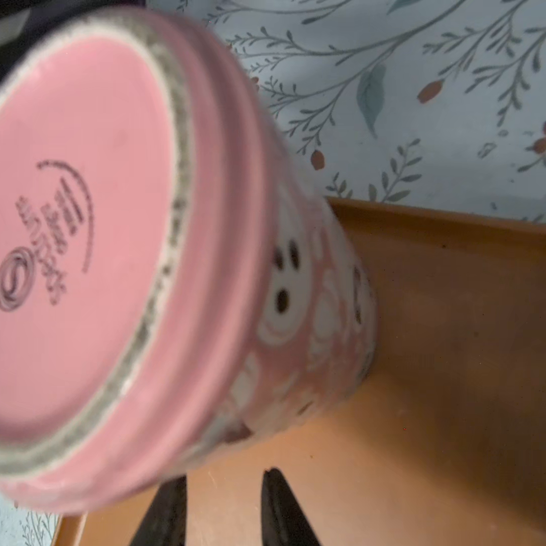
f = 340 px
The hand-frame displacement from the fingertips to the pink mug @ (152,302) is 0.3in left, 2.7in up and 1.0in back.
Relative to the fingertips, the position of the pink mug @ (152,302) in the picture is higher.
